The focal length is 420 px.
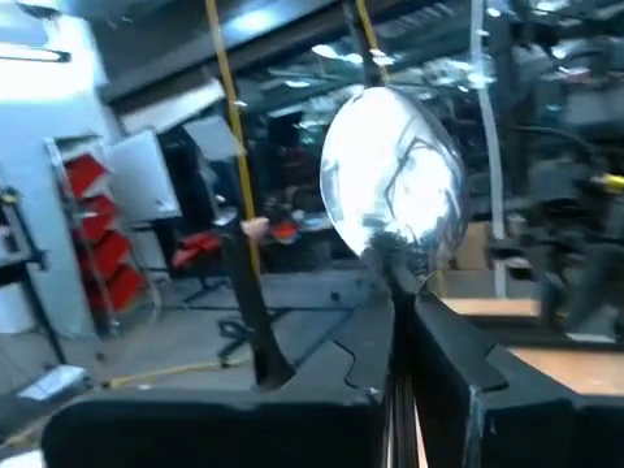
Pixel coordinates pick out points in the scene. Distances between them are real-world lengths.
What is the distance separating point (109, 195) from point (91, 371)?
155.6cm

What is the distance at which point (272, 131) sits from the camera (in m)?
4.051

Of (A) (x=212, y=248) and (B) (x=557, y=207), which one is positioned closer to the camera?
(B) (x=557, y=207)

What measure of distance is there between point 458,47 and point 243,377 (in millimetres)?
2977

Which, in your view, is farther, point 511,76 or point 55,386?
point 55,386

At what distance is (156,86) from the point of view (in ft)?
13.291

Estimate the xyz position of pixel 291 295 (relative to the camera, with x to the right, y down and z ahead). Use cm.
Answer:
(-17.6, 56.3, 385.9)

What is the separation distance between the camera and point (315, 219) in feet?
8.726

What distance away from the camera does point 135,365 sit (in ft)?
10.379

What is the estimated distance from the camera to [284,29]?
355.3 centimetres

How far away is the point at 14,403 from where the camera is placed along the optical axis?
110.86 inches

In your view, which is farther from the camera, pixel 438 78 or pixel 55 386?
pixel 438 78

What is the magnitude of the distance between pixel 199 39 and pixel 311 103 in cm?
111.1

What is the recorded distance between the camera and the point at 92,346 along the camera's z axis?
3624 millimetres

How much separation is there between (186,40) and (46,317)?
99.97 inches

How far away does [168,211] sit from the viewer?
3974mm

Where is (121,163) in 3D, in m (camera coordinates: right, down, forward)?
(-1.713, -0.640, 3.953)
